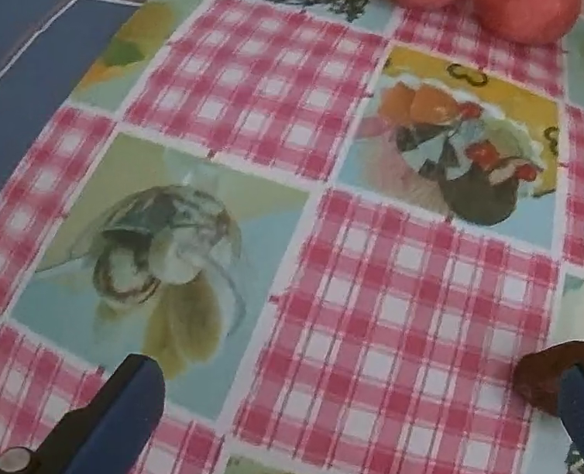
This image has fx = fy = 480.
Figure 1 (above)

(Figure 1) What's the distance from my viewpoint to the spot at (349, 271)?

About 21.3 cm.

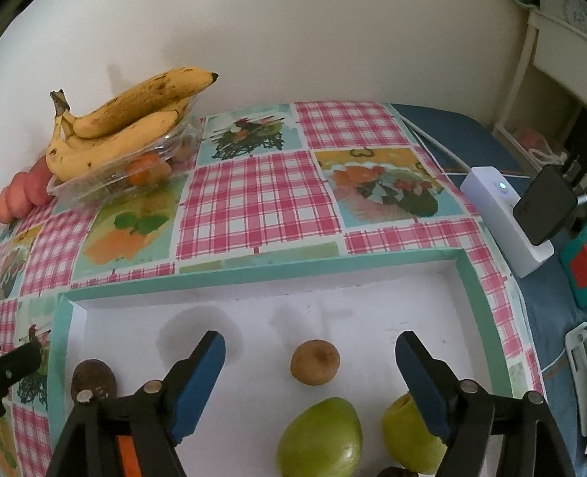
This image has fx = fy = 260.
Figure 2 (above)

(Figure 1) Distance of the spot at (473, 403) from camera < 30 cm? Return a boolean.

True

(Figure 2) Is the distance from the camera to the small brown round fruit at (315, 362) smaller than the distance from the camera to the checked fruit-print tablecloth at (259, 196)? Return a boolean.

True

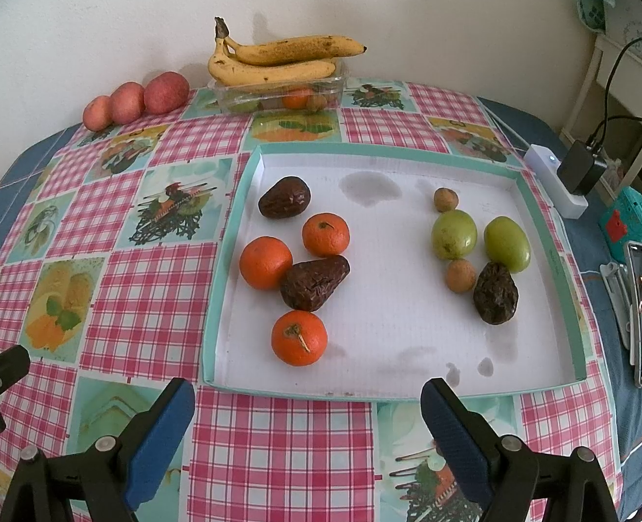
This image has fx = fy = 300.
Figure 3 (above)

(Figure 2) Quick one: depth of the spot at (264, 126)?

Close to 29.7 cm.

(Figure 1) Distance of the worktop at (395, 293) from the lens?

About 20.9 cm from the camera.

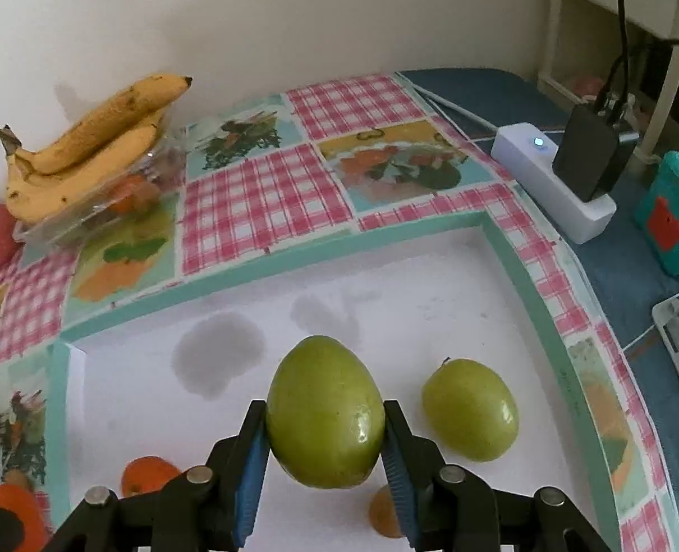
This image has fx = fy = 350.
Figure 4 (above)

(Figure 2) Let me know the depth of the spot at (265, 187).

I'd say 22.0 cm.

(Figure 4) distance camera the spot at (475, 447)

Roughly 12.6 cm from the viewpoint.

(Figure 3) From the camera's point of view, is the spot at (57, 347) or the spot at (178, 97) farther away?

the spot at (178, 97)

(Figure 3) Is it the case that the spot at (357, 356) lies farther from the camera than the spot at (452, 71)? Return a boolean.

False

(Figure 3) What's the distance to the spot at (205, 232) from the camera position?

Roughly 26.4 cm.

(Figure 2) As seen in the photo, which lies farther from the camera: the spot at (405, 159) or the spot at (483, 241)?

That's the spot at (405, 159).

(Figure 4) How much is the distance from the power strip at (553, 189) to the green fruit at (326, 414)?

Somewhere around 23.8 cm.

